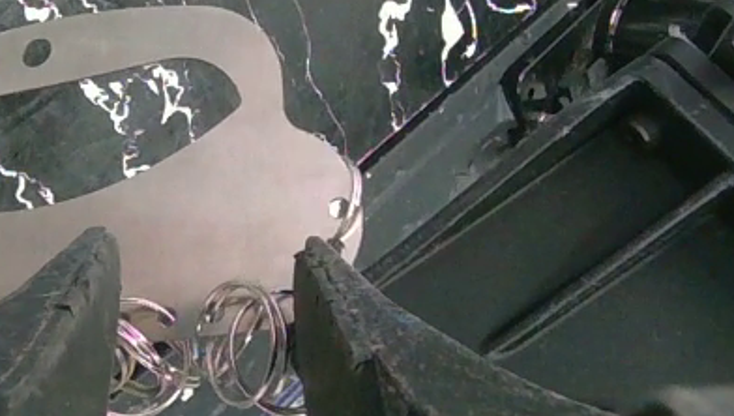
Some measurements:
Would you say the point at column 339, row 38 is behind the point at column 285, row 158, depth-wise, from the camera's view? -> Yes
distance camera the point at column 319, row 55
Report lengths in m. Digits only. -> 0.319
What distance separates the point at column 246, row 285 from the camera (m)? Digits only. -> 0.153
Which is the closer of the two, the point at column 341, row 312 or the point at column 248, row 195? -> point at column 341, row 312
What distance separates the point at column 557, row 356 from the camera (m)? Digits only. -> 0.144
